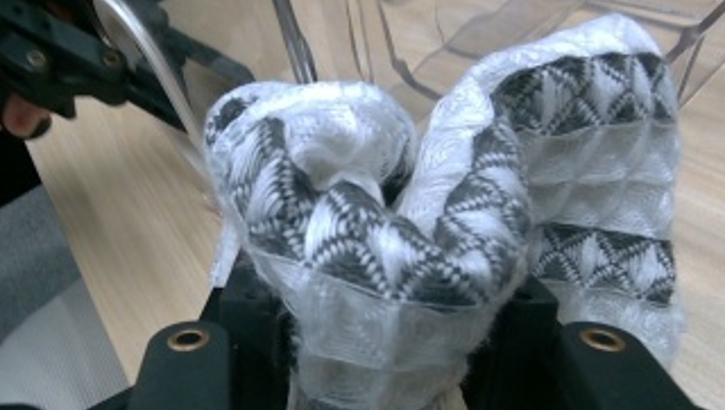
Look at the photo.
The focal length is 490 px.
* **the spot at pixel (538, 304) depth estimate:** 73 mm.
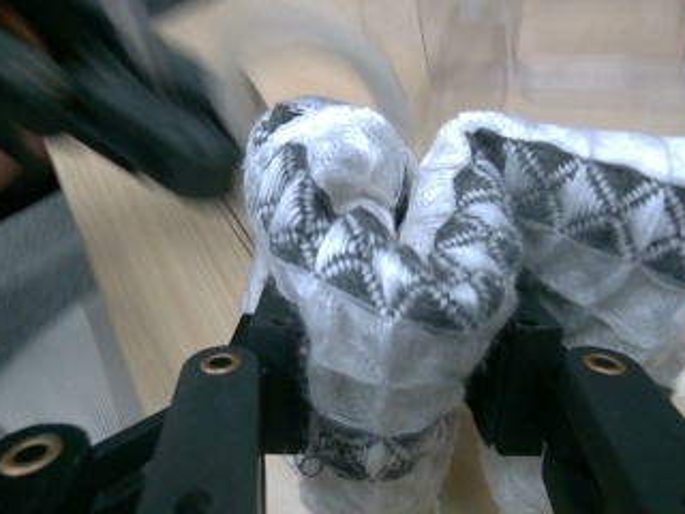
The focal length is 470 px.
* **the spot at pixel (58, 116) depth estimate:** 107 mm.
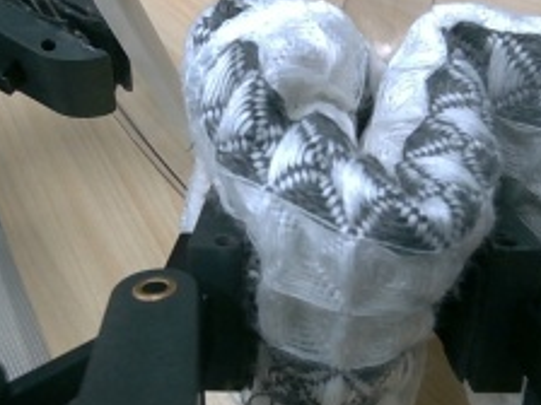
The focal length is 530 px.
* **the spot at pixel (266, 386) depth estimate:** 80 mm.
